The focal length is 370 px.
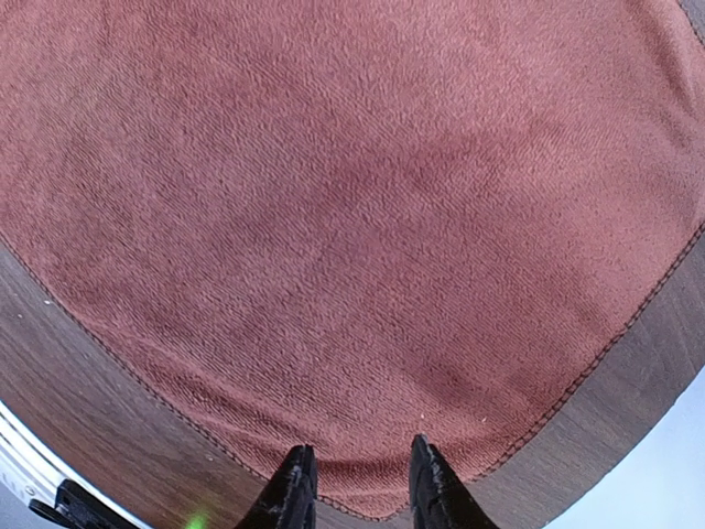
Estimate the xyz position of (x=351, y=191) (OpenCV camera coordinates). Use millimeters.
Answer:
(-2, -24, 123)

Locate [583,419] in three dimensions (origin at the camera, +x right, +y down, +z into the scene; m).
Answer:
(0.106, 0.074, 0.143)

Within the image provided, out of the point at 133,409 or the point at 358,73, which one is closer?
the point at 358,73

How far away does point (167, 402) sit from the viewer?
148 millimetres

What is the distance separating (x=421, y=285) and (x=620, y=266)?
84 millimetres

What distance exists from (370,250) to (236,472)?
0.419ft

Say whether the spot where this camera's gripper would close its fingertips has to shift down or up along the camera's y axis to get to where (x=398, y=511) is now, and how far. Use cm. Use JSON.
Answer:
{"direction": "down", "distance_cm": 7.1}

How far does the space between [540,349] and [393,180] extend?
88 millimetres

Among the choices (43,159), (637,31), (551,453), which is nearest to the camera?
(637,31)

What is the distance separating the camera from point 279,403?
144 mm

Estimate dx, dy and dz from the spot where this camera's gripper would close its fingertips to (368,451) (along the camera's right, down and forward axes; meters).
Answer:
(0.003, 0.028, 0.057)

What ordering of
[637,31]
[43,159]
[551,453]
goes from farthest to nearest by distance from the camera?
[551,453] → [43,159] → [637,31]

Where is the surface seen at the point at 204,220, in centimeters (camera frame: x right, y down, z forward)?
(-5.6, -1.5, 12.7)

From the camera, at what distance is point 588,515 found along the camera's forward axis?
0.530ft

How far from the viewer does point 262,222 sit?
0.416 feet

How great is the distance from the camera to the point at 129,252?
0.431ft

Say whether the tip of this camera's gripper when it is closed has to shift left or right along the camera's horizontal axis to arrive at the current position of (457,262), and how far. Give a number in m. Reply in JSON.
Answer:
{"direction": "right", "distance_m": 0.033}

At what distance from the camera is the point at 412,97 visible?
0.376ft

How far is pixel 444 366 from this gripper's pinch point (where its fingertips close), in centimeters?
5.7

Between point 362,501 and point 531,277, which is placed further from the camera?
point 362,501

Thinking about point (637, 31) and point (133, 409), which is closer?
point (637, 31)

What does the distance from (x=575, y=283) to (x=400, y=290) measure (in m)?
0.069

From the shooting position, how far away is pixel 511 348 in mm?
135

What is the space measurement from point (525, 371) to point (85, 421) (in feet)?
0.742

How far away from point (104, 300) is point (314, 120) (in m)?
0.118

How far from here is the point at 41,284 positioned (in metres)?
0.138

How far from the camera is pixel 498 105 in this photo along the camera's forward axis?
0.114 metres
